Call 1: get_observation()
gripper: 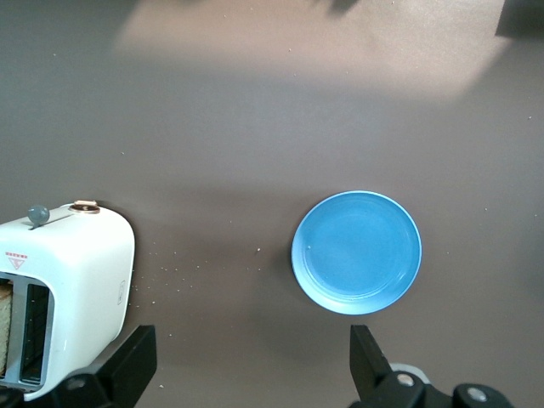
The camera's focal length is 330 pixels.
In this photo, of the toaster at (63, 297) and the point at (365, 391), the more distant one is the toaster at (63, 297).
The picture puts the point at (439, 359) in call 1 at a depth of 0.56 m.
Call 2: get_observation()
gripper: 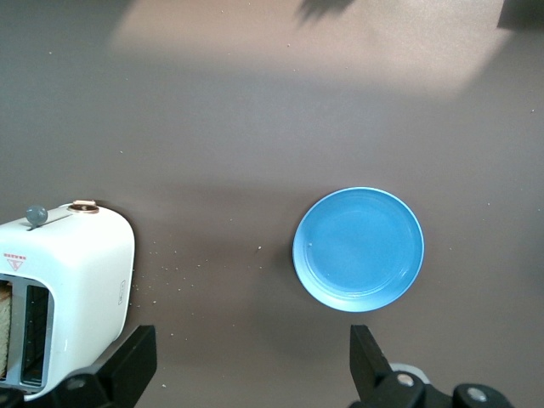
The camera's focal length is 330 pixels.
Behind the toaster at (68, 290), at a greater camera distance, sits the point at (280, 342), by 0.18 m.
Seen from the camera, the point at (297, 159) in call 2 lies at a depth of 0.50 m.
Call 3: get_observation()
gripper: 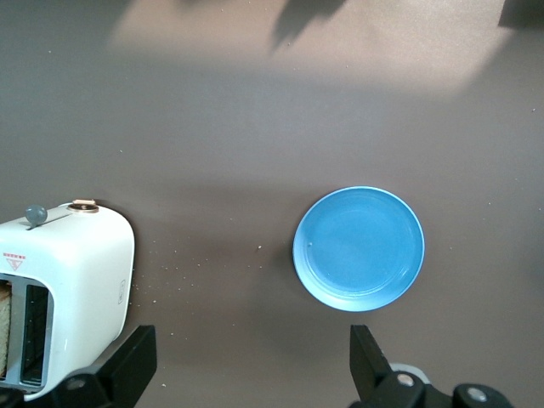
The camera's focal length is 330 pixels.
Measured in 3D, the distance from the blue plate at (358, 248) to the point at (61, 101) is 0.50 m.
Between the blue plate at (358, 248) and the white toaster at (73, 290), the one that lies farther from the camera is the blue plate.
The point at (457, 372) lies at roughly 0.56 m from the camera.
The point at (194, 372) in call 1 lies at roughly 0.57 m from the camera.
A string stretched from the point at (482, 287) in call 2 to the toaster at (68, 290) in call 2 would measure 0.60 m.
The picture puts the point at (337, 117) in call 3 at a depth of 0.49 m.
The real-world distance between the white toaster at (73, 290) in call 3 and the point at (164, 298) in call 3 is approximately 0.18 m.
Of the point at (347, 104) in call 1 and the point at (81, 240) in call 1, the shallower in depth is the point at (81, 240) in call 1.
